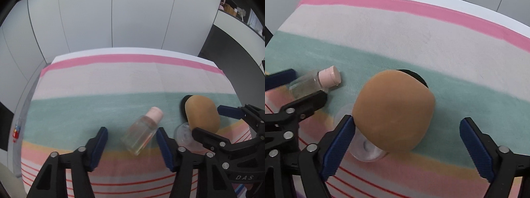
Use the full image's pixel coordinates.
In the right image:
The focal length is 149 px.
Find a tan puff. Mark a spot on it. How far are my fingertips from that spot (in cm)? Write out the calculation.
Where the fingertips would meet: at (407, 118), depth ≈ 12.9 cm
Tan puff: at (393, 110), depth ≈ 10.0 cm
Forward = object depth - fingertip depth = 10.0 - 12.9 = -2.9 cm
Right of the fingertips ≈ -0.9 cm
Down from the fingertips ≈ -1.4 cm
Distance = sqrt(forward^2 + right^2 + down^2) = sqrt((-2.9)^2 + (-0.9)^2 + (-1.4)^2) = 3.3 cm
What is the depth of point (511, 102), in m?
0.129
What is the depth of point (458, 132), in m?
0.121
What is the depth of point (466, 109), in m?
0.130
